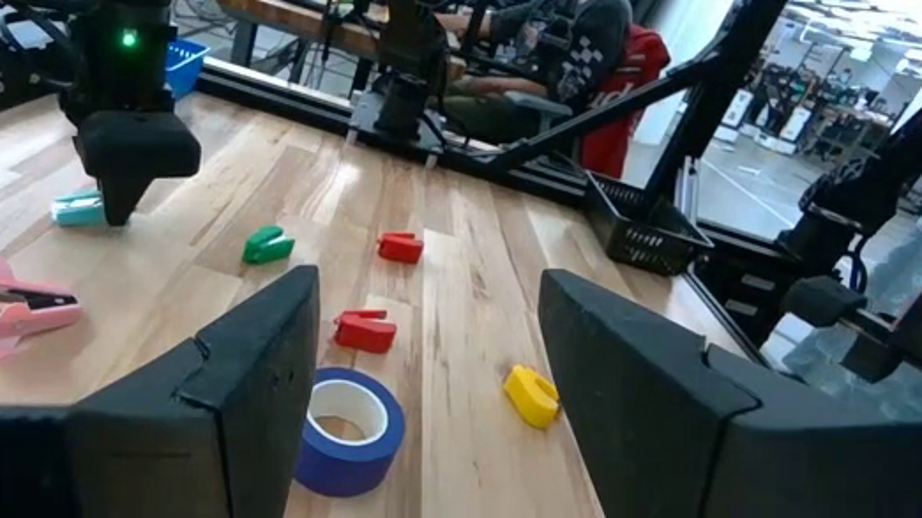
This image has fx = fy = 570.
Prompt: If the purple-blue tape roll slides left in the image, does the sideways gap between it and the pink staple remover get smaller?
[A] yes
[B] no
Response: A

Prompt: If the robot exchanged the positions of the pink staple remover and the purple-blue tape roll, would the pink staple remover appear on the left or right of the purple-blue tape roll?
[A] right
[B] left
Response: A

